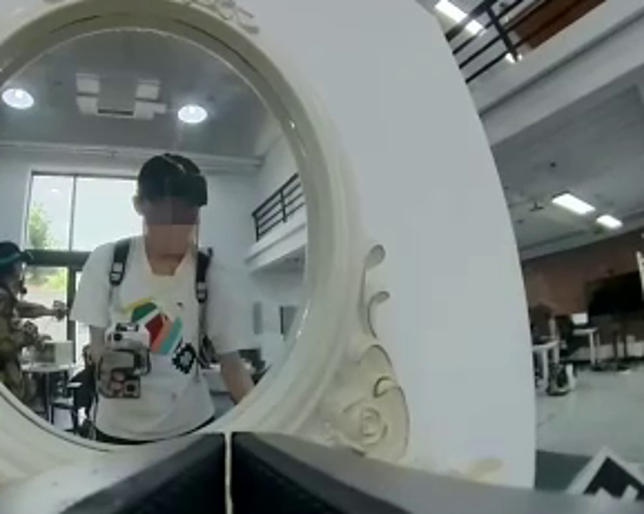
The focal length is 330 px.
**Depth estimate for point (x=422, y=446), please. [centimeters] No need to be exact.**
Roughly 47 centimeters.

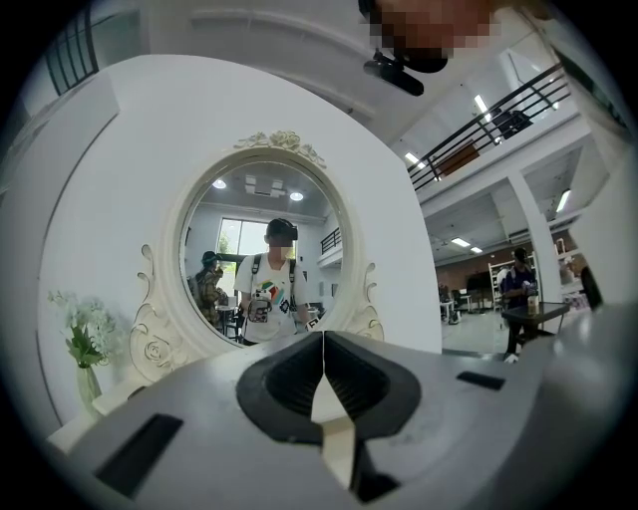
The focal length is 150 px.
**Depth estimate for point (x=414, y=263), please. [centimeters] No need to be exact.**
Roughly 63 centimeters.

